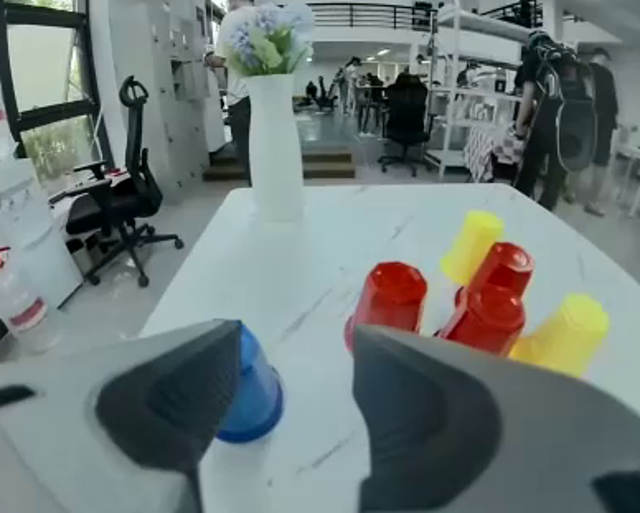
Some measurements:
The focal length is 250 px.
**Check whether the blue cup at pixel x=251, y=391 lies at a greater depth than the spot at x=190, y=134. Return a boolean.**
False

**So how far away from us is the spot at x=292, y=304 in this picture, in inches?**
It's about 11.1 inches away.

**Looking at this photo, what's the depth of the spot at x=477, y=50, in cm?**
Around 205.5 centimetres.

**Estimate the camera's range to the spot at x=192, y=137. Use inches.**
89.5 inches from the camera.

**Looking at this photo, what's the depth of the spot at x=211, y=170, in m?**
2.669 metres from the camera.

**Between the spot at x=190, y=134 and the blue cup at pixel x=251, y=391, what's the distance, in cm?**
roughly 282.0 centimetres

